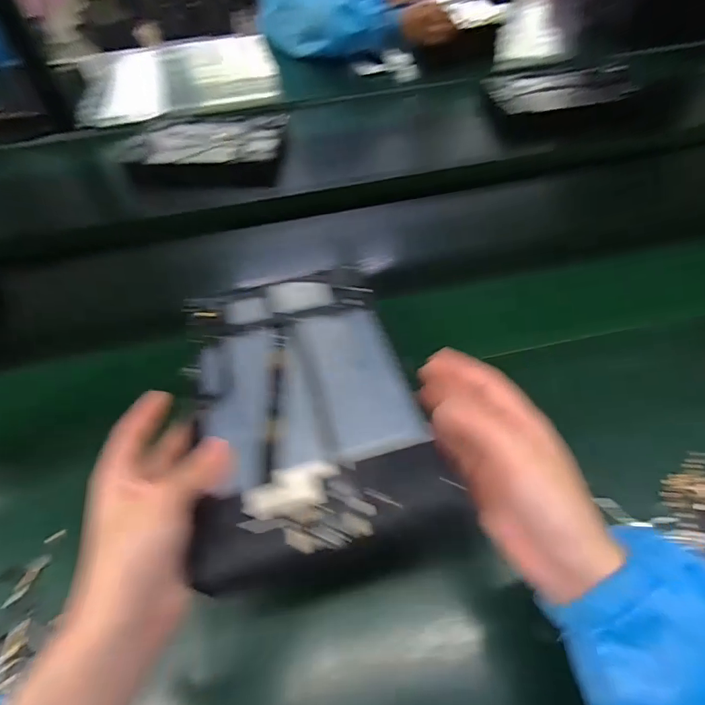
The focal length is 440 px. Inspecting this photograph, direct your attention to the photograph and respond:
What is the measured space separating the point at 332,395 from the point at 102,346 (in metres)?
0.466

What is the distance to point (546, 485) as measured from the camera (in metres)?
0.226

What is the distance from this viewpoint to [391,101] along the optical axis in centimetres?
92.3

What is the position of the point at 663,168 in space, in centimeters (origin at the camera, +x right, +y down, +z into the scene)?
(81.2, -48.0, 114.7)

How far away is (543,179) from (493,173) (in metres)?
0.162

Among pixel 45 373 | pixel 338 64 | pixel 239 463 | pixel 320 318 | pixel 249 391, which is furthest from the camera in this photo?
pixel 338 64

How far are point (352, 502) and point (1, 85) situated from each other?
4.607 ft

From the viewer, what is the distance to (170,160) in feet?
2.233

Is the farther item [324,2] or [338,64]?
[338,64]

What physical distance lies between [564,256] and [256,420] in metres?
1.376

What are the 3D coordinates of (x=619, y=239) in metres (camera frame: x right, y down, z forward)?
(0.774, -0.328, 1.273)

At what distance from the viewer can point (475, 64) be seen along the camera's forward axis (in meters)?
1.097

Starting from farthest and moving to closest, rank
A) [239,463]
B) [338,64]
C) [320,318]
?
[338,64] > [320,318] > [239,463]

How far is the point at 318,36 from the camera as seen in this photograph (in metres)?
0.894

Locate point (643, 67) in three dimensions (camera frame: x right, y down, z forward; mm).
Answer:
(735, -720, 1110)

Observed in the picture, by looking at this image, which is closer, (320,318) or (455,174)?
(320,318)

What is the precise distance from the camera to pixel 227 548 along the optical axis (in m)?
0.237

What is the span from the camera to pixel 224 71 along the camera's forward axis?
977 millimetres

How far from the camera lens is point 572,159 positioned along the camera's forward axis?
1300 millimetres

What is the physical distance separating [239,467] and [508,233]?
56.17 inches

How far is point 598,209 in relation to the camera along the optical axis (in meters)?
1.300

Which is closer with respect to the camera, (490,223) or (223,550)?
(223,550)

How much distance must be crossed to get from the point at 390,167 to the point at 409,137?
0.076 meters
